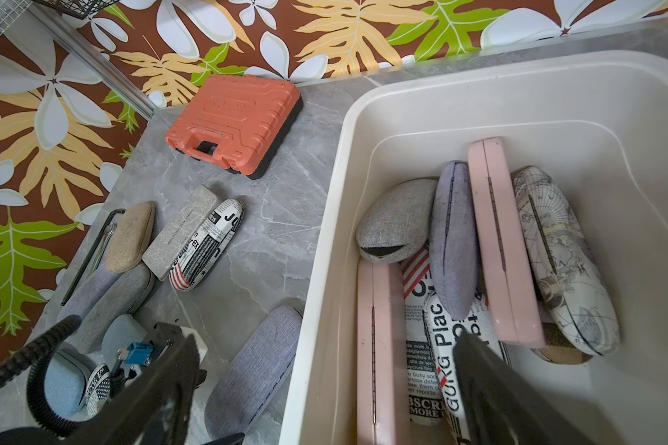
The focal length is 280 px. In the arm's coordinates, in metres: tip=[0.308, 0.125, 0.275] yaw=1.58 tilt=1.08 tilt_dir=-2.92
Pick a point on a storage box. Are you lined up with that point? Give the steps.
Storage box: pixel (608, 117)
Spot straight below the gripper: (391, 375)
Offset right in the image ~ 0.192 m
Offset up in the image ~ 0.159 m
Image right, in the arm's axes = (cos(yaw), sin(yaw)) = (cos(1.58), sin(1.58)) = (-0.009, 1.000)
Image up, in the arm's axes = (-sin(yaw), cos(yaw)) = (-1.000, -0.009)
Move = offset right * image right + offset up * image up = 0.192 * (-0.009, 1.000) + 0.159 * (-1.000, -0.009) = (-0.161, 0.191) m
Target = tip + move = (0.308, 0.125) + (-0.161, 0.191) = (0.147, 0.316) m
Length of the move = sqrt((-0.161)**2 + 0.191**2) = 0.250 m
Lined up (within 0.02 m)? 0.250 >= 0.02, so no
